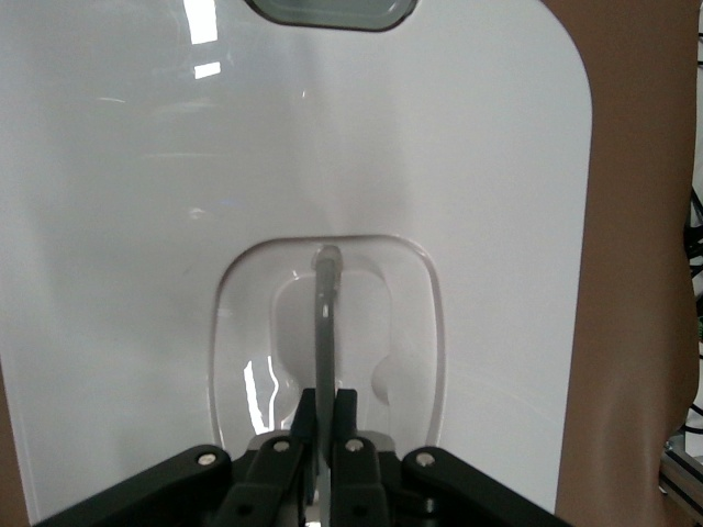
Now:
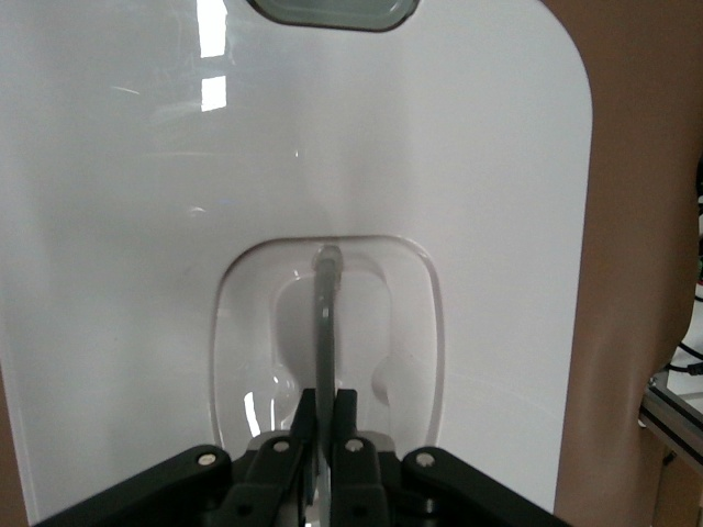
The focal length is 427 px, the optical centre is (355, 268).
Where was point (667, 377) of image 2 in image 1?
[684, 440]
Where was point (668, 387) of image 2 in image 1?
[686, 451]
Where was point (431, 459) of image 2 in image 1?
on the gripper
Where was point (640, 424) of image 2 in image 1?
[661, 489]
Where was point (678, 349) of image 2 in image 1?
[690, 411]
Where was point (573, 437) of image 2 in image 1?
[592, 507]
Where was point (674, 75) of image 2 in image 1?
[649, 151]
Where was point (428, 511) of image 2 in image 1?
on the gripper
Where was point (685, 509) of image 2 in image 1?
out of view
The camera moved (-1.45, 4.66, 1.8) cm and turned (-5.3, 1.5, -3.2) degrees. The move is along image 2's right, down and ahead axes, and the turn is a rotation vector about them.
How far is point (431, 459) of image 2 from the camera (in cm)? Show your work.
In image 1: it moves with the camera, so can't triangulate
Depth ≈ 10.9 cm
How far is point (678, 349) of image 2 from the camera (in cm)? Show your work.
In image 1: (690, 411)
Lens distortion: small
Without the rotation = (690, 411) rotated by (5.3, -1.5, 3.2) degrees = (657, 383)
Disparity in y = 383 - 349 = 34 px
Pixels from centre = 383 - 268 = 115 px
Depth = (focal length · move down - pixels from centre · move ahead) / disparity = (427 · 4.66 - 115 · 1.8) / 34 = (1989.82 - 207) / 34 = 1782.82 / 34 = 52.4 cm
